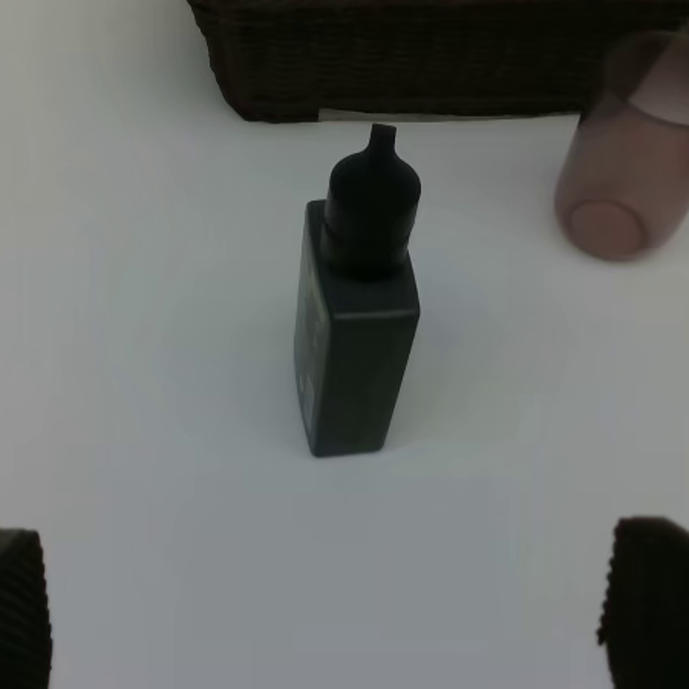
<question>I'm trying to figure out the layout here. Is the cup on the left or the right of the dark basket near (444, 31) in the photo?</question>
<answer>Right</answer>
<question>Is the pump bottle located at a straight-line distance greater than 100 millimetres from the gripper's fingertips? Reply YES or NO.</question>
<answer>YES</answer>
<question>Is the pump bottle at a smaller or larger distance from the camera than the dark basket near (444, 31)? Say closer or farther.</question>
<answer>Closer</answer>
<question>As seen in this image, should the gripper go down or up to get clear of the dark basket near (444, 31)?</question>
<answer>Down</answer>
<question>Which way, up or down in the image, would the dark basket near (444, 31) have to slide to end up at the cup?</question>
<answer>Down</answer>
